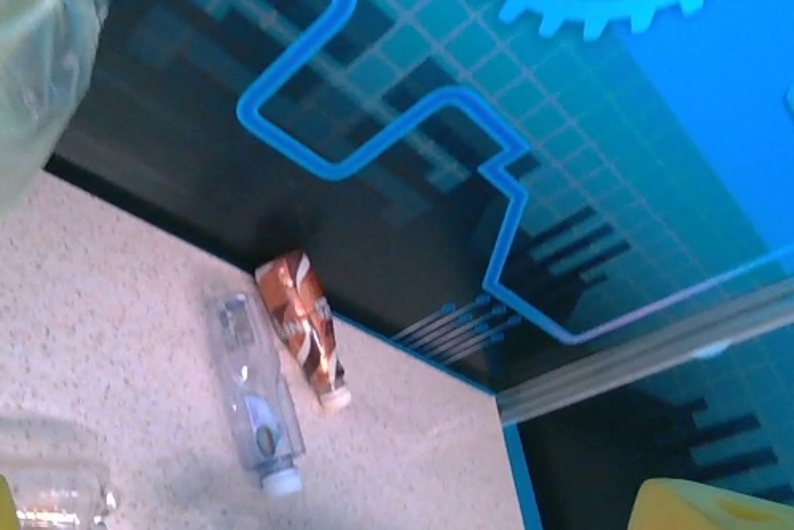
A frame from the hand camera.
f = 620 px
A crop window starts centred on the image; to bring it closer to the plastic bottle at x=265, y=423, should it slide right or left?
Left.
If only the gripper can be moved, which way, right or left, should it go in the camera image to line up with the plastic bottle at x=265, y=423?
Left.
